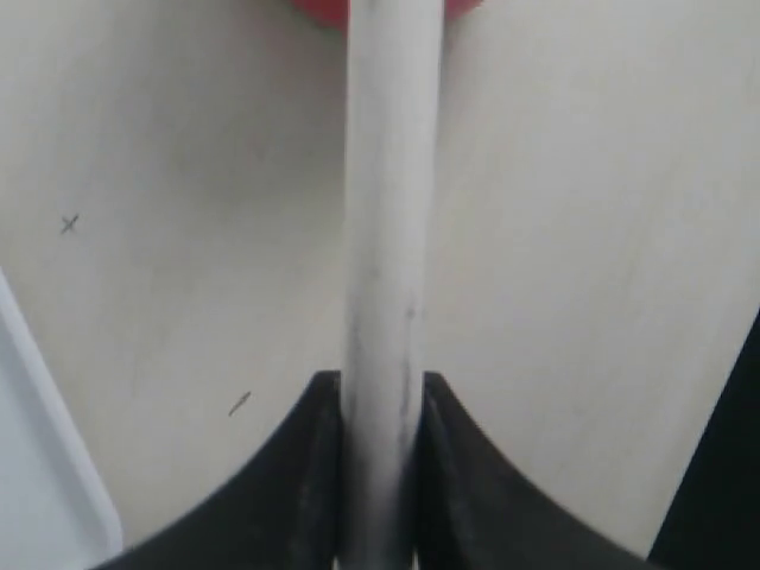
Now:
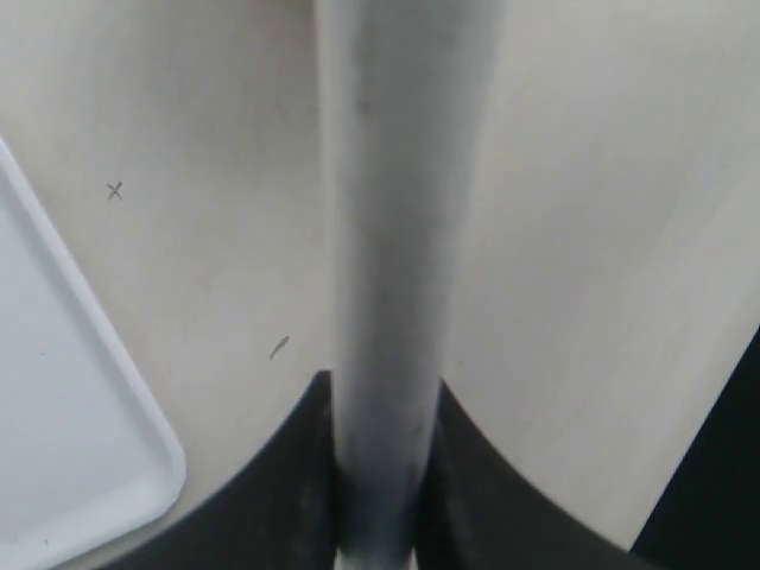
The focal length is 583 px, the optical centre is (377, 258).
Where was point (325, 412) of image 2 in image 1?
on the gripper
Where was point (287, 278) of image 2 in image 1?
[251, 325]
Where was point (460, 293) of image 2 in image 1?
[430, 346]
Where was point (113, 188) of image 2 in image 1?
[68, 221]
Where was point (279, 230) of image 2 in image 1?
[246, 274]
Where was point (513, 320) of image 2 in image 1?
[483, 375]
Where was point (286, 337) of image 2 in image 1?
[248, 392]
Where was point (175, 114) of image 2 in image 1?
[143, 150]
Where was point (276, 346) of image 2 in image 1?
[234, 399]
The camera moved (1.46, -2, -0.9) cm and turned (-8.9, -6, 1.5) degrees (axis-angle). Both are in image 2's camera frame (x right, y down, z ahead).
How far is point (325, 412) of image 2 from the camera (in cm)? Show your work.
In image 1: it moves with the camera, so can't triangulate
Estimated depth: about 9.6 cm
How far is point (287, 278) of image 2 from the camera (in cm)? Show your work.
In image 1: (251, 325)
Lens distortion: small
With the camera's turn undone = (251, 325) rotated by (8.9, 6, -1.5) degrees = (315, 236)
Shift in y = 236 - 278 = -42 px
Pixels from centre = 236 - 258 = -22 px
Depth = (focal length * move down - pixels from centre * move ahead) / shift = (583 * (-2) - (-22) * (-0.9)) / (-42) = (-1166 - 19.8) / (-42) = -1185.8 / (-42) = 28.2 cm
